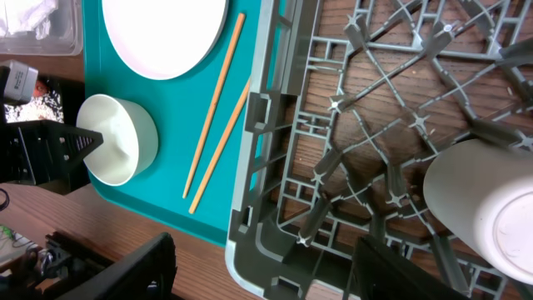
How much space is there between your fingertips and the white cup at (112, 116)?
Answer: 0.365 metres, roughly.
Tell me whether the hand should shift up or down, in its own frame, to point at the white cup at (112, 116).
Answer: Shift down.
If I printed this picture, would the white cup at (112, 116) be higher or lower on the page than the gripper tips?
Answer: The white cup at (112, 116) is higher in the picture.
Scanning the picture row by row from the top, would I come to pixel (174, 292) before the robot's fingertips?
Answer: No.
